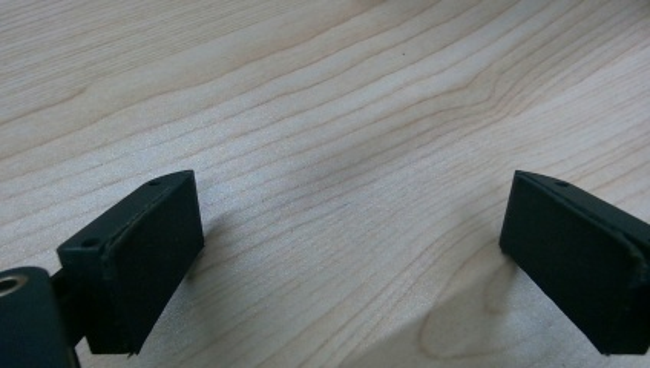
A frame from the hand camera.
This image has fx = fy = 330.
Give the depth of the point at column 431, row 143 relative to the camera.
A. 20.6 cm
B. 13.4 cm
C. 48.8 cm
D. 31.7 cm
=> B. 13.4 cm
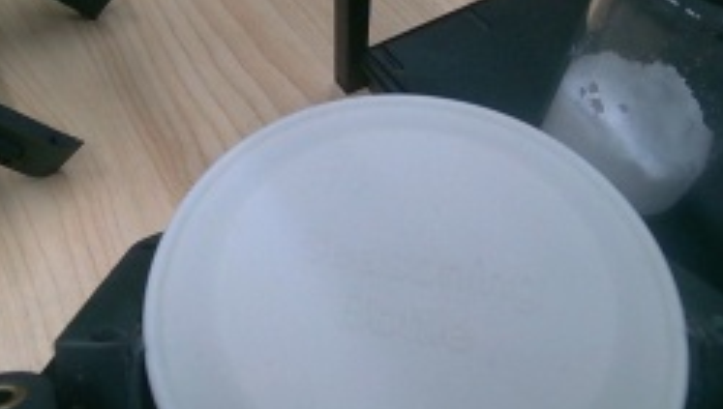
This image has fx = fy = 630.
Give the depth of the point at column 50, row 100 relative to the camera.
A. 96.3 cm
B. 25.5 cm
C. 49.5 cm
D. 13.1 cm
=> B. 25.5 cm
